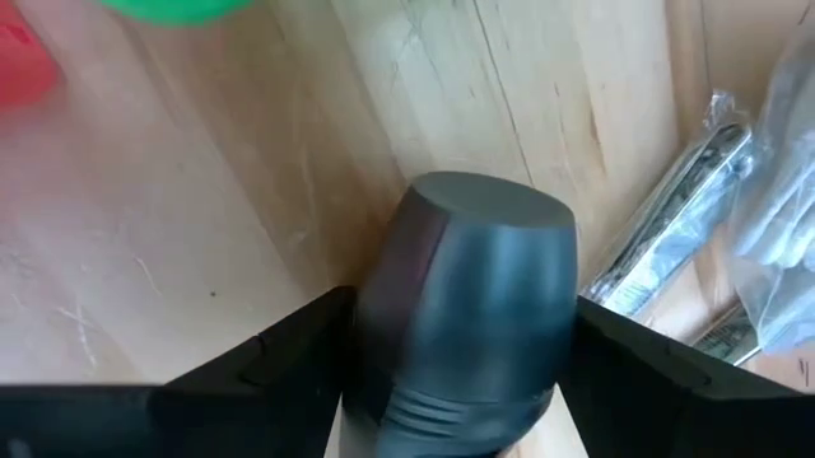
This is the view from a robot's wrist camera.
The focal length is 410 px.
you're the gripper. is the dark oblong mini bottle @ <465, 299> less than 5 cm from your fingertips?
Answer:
yes
